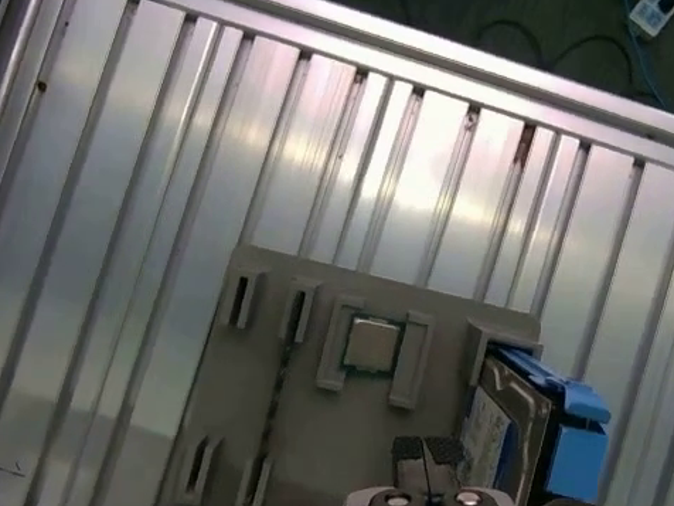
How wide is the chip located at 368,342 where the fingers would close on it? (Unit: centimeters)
Roughly 3.2 cm
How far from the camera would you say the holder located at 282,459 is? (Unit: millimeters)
Roughly 361 mm
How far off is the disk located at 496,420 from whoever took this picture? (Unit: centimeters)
Roughly 28.1 cm
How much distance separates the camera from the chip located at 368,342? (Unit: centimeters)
Roughly 35.5 cm
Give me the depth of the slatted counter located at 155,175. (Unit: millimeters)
Roughly 370 mm
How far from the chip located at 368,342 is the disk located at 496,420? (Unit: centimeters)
Roughly 10.3 cm
